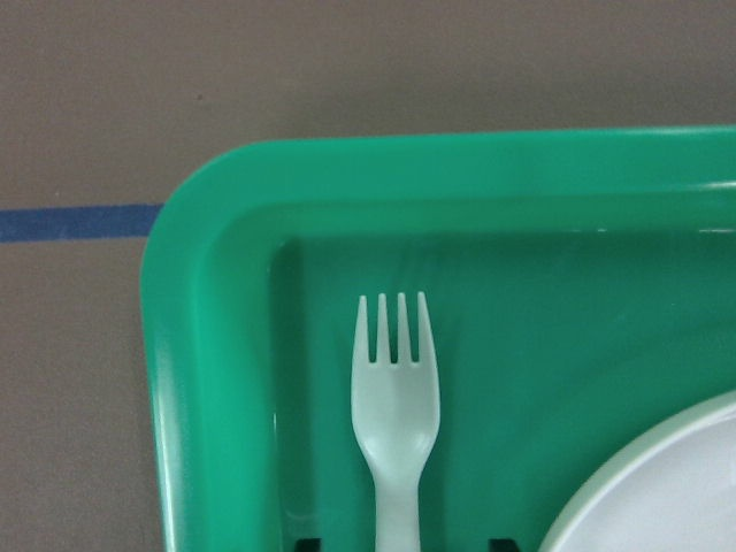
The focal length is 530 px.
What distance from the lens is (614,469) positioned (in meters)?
0.145

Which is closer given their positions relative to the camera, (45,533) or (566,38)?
(566,38)

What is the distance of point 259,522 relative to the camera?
159mm

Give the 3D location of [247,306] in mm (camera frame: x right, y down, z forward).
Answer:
(-34, 8, 153)

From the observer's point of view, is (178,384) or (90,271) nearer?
(178,384)

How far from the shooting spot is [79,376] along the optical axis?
0.526ft

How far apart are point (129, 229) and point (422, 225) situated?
0.279 ft

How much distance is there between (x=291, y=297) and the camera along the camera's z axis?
0.157m

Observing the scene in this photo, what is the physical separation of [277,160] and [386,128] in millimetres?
42

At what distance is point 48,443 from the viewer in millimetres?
164

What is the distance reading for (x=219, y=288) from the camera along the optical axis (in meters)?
0.140

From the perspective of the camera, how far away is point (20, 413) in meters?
0.163

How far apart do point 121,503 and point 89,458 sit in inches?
0.69

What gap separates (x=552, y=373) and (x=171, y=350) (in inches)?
4.13

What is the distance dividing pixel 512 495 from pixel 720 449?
58mm

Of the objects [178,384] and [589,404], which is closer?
[178,384]

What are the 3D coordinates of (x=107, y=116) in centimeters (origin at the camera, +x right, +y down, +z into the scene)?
(-7.4, -4.6, 15.2)

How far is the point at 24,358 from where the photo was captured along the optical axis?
0.160 metres

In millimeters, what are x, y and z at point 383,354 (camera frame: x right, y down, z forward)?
(4, 22, 154)

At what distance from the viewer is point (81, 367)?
160 mm

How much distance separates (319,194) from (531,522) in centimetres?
11.7
